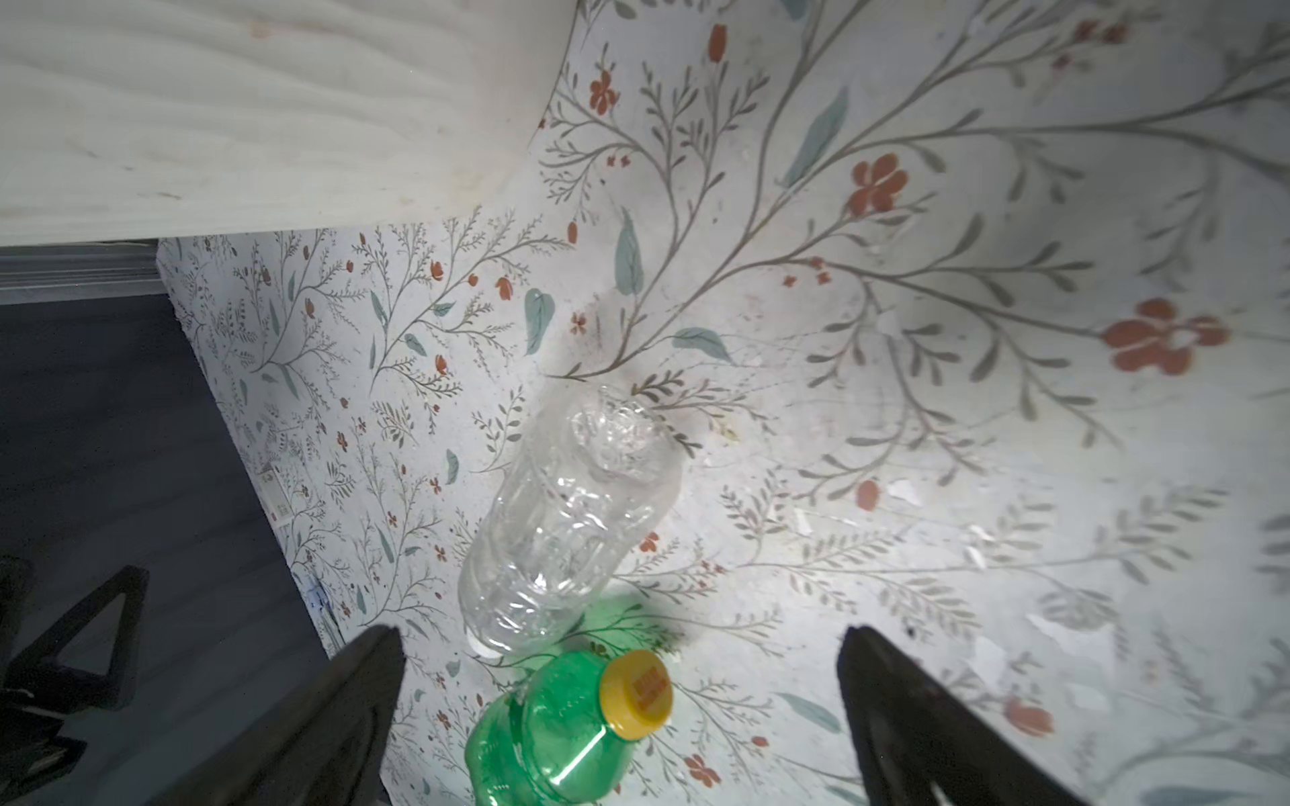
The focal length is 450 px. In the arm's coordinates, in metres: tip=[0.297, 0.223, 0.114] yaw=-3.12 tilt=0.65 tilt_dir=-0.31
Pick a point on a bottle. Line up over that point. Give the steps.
Bottle: pixel (588, 491)
Where the gripper would land: (772, 472)
Gap right in the image ≈ -0.054 m
Gap up in the image ≈ -0.005 m
Image right, in the arm's axes = (cos(yaw), sin(yaw)) = (cos(-3.12), sin(-3.12)) = (-1.000, -0.022)
Image up, in the arm's axes = (-sin(yaw), cos(yaw)) = (0.022, -1.000)
Move = gap right × image right + gap up × image up = -0.054 × (-1.000, -0.022) + (-0.005) × (0.022, -1.000) = (0.054, 0.006) m
Target = tip + move = (0.297, 0.223) + (0.054, 0.006) = (0.351, 0.229) m
Distance to move = √(0.054² + 0.006²) = 0.054 m
Lined up to begin with (within 0.02 m)? 0.054 ≥ 0.02, so no
